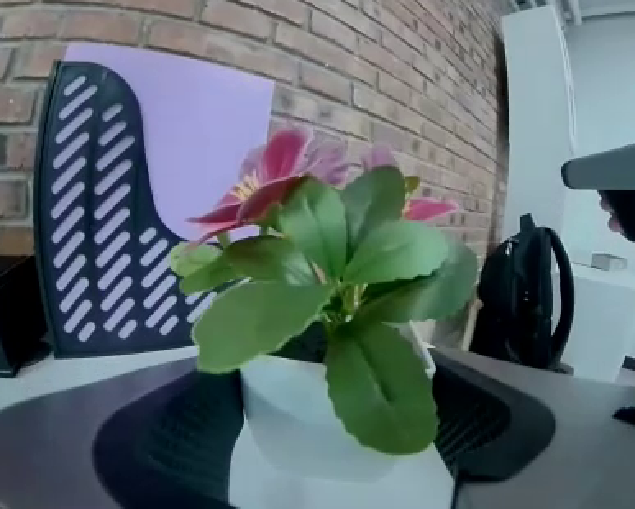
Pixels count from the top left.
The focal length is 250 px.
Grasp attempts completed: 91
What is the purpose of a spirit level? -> A spirit level is used to check whether a surface is horizontal or vertical.
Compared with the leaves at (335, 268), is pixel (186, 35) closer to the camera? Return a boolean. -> false
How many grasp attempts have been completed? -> A total of 91 grasp attempts have been completed.
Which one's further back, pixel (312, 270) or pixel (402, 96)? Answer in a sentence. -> Pixel (402, 96) is the more distant one.
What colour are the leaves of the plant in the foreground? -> The leaves of the plant are green.
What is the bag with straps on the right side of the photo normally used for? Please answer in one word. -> Carrying
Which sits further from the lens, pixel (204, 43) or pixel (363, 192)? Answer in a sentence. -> Pixel (204, 43) lies farther out.
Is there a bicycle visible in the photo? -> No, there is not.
